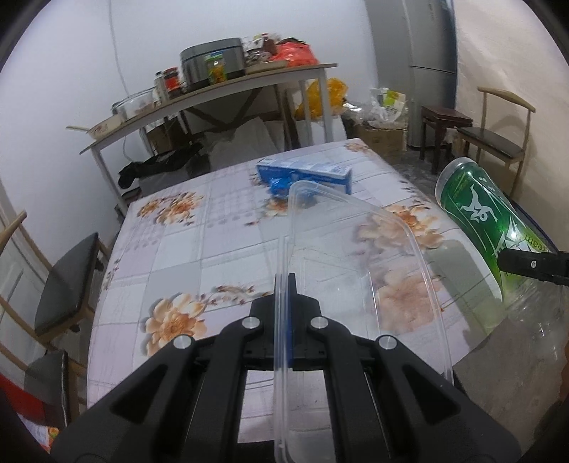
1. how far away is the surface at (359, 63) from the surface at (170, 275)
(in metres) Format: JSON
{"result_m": 2.298}
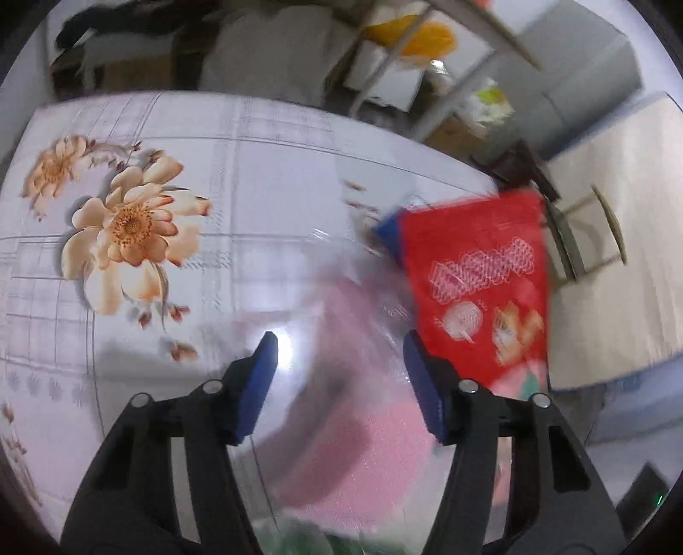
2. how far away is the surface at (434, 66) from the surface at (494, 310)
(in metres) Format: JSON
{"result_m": 1.595}
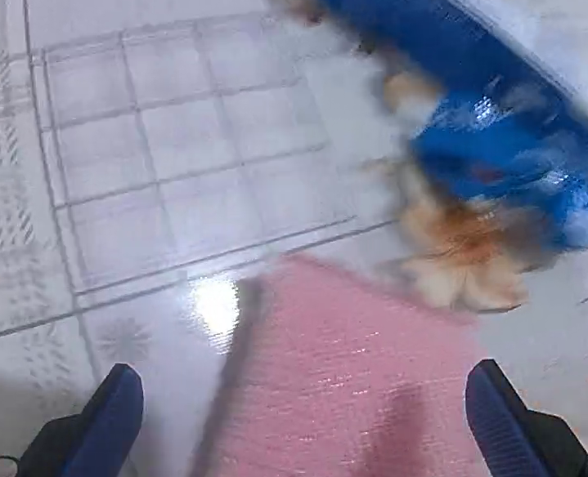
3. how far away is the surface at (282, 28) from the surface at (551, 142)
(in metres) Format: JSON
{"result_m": 0.124}
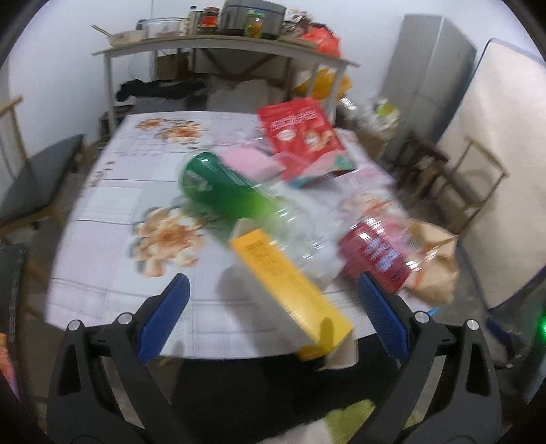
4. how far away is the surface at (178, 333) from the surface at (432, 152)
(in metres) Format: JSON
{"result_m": 1.662}
